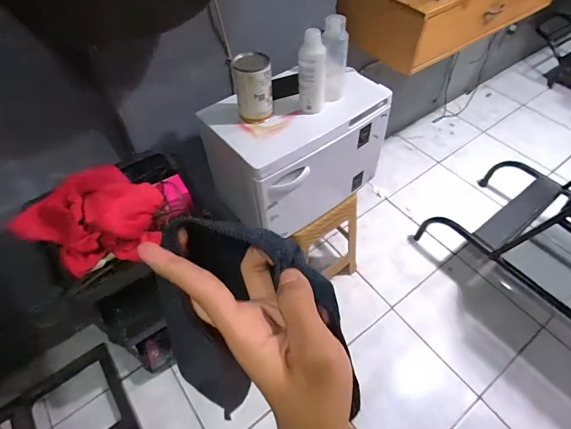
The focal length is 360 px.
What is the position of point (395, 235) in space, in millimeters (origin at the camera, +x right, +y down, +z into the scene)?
(485, 91, 1565)

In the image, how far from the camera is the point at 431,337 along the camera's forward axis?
133.0 centimetres

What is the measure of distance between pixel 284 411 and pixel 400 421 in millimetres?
1173

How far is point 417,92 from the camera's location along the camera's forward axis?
184.2 cm

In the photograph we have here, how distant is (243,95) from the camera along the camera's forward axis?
0.83 metres

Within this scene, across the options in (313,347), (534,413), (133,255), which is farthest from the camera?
(534,413)

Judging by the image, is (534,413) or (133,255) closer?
(133,255)

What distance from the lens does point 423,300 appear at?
1396mm

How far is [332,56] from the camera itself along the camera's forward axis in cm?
85.6

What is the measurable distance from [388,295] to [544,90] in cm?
177.9

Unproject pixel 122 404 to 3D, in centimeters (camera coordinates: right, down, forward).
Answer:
(-54.2, 63.0, 118.2)

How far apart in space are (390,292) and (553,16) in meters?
2.07

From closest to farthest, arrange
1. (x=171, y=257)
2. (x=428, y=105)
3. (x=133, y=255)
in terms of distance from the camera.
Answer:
1. (x=171, y=257)
2. (x=133, y=255)
3. (x=428, y=105)

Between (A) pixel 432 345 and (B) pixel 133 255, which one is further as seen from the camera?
(A) pixel 432 345

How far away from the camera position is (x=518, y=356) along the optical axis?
124.2 centimetres

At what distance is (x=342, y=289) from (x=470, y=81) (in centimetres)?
146.5

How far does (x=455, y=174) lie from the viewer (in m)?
1.80

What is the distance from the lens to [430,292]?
1403 mm

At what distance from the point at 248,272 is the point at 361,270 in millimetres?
1302

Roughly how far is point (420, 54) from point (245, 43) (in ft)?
1.66

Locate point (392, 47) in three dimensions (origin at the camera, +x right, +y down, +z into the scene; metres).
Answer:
(0.316, -0.494, 1.054)

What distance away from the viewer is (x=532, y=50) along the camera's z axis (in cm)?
218.6

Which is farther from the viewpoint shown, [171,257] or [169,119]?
[169,119]
